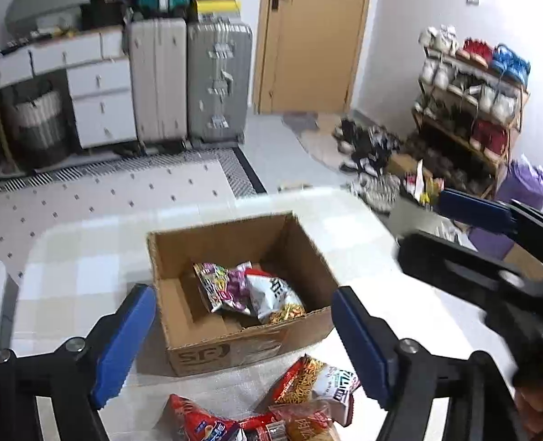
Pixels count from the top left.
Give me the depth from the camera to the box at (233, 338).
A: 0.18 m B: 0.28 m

B: 0.28 m

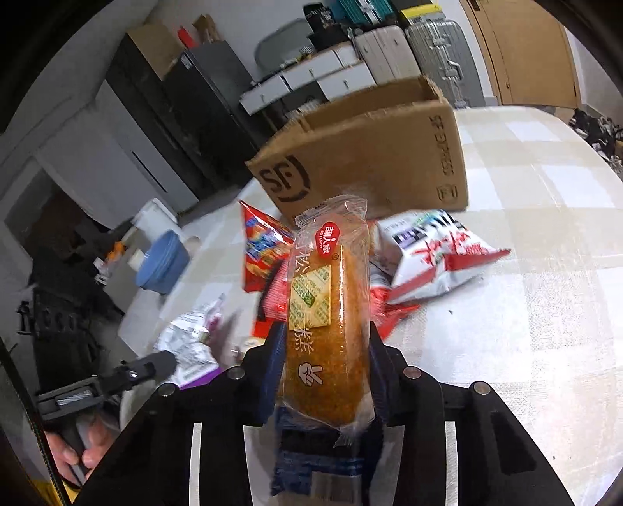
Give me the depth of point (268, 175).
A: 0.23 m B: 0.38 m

A: 0.23 m

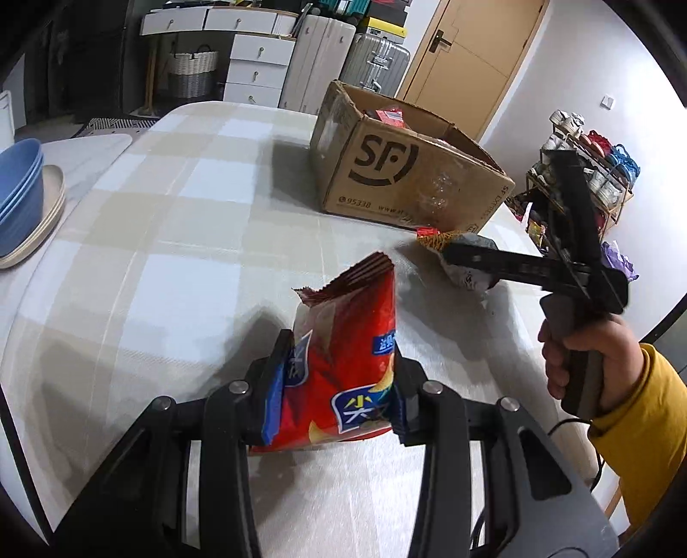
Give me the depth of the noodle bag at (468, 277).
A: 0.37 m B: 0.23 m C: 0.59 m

B: 0.23 m

